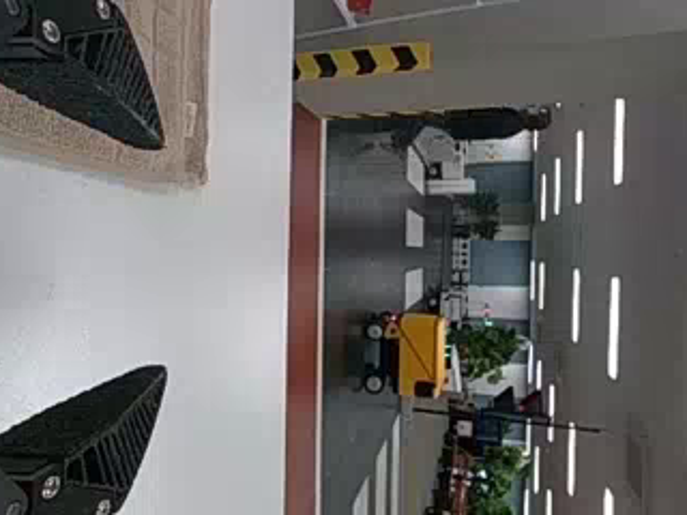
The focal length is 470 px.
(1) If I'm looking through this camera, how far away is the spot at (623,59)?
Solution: Roughly 201.5cm from the viewpoint.
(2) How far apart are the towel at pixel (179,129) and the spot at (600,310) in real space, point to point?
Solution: Straight line: 739.0cm.
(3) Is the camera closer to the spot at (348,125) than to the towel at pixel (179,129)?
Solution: no
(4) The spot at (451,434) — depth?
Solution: Depth: 1208.4cm.
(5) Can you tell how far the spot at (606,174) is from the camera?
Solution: That's 643.7cm.
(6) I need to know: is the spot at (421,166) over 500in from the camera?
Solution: no
